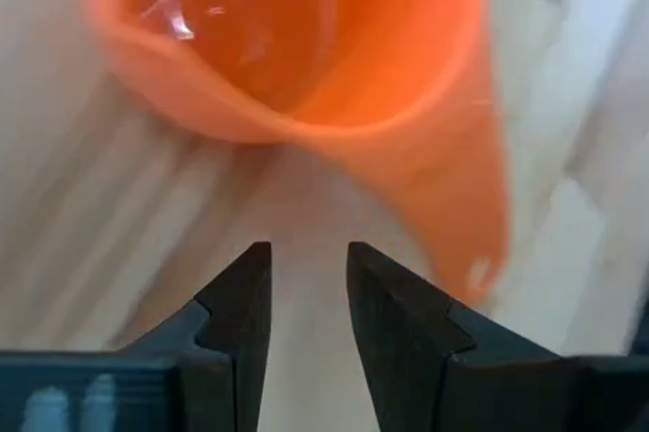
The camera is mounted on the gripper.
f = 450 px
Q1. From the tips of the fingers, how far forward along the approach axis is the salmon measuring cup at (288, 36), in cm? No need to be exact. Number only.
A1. 5

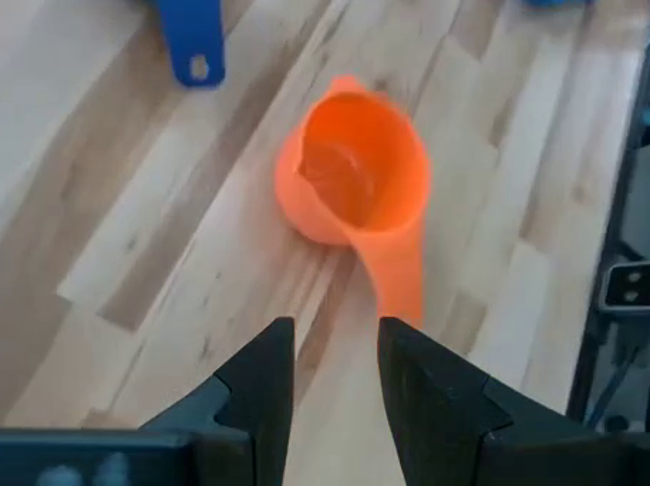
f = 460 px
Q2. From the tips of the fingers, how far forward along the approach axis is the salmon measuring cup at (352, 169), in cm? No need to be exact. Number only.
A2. 21

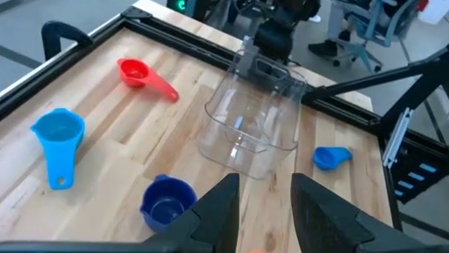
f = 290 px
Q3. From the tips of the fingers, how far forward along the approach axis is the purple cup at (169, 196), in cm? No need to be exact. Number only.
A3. 29

